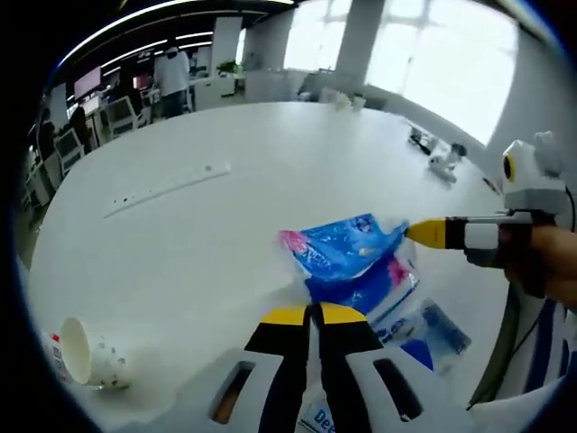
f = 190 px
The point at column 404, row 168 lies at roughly 20in from the camera.
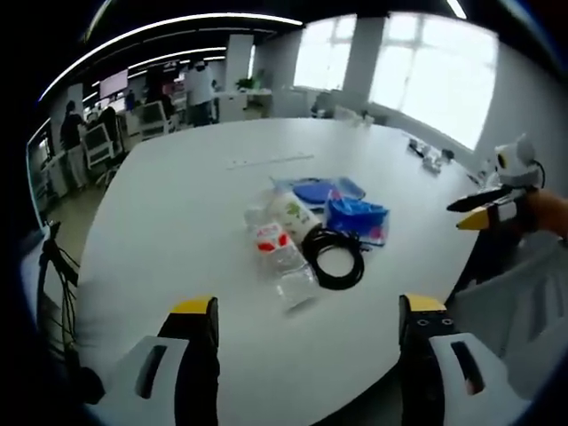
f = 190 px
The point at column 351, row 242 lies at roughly 13in from the camera.
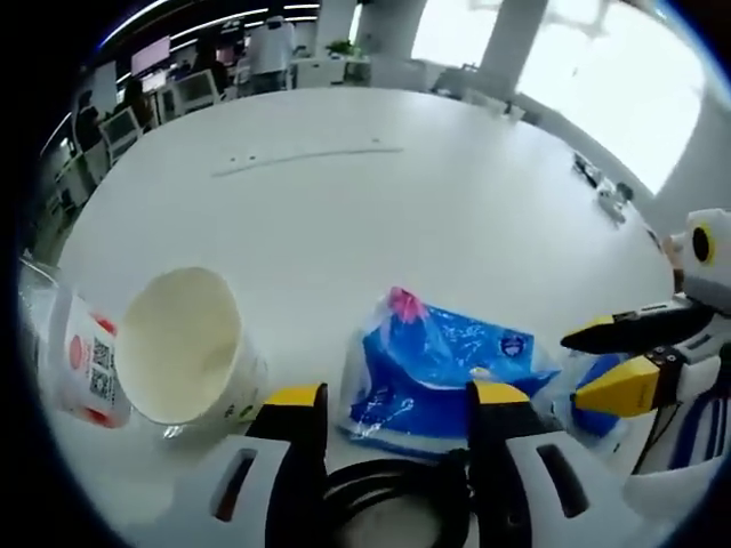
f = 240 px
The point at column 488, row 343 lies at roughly 7in from the camera.
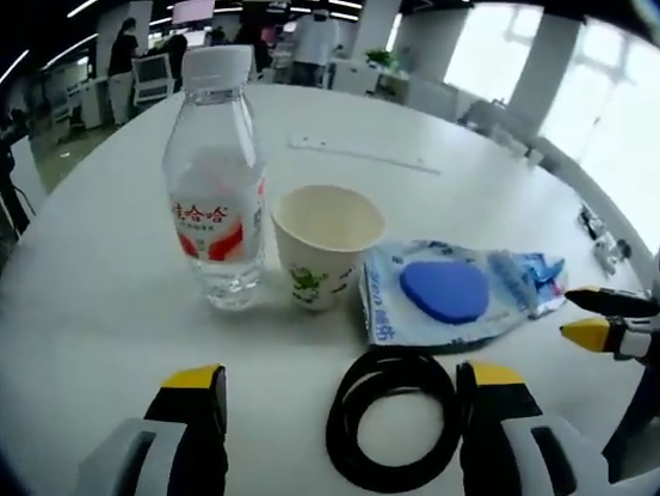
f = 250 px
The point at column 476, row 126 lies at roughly 67in from the camera.
